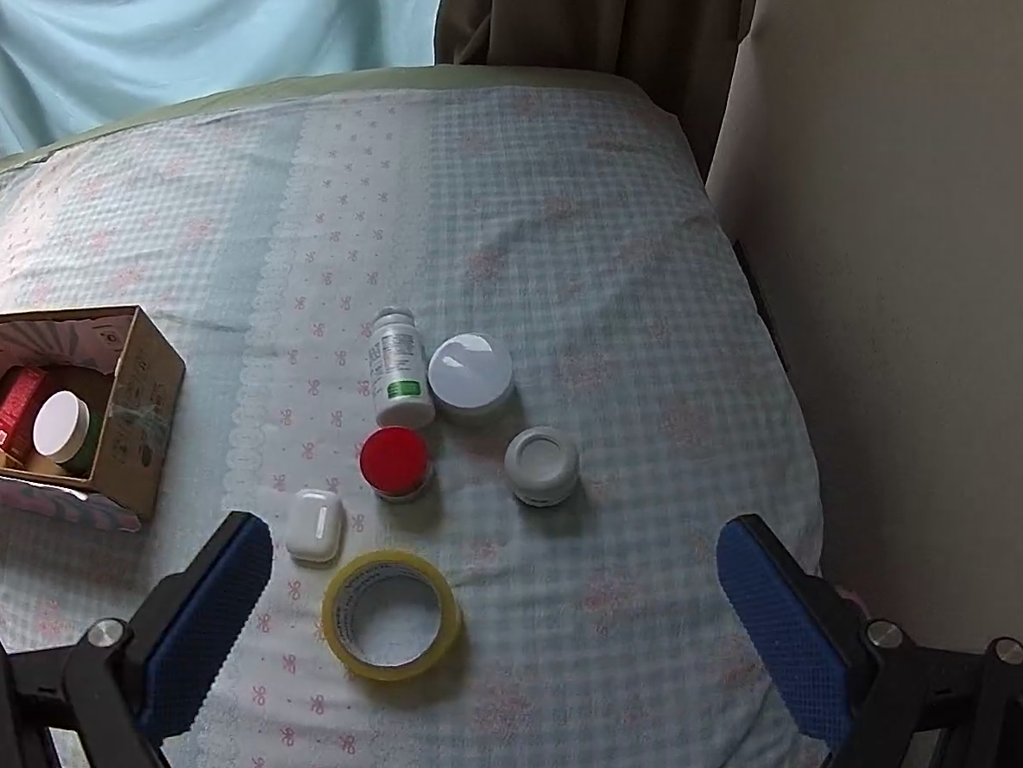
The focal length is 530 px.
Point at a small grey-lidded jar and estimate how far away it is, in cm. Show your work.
Position in the image: (540, 464)
Endpoints: (542, 426), (542, 508)
Apparent size = 508 - 426 = 82 px
Actual size ≈ 6.0 cm
Distance from the camera = focal length × actual size / apparent size = 530 × 6.0 / 82 = 38.8 cm
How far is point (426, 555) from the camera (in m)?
0.384
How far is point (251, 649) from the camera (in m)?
0.338
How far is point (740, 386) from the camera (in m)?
0.451
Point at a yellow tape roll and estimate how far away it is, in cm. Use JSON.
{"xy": [394, 616], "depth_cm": 35.7}
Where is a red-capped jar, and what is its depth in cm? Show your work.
Position in the image: (394, 460)
Endpoints: (394, 427), (394, 499)
Apparent size = 499 - 427 = 72 px
Actual size ≈ 5.5 cm
Distance from the camera = focal length × actual size / apparent size = 530 × 5.5 / 72 = 40.5 cm
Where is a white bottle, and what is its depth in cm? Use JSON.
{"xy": [395, 373], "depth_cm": 41.3}
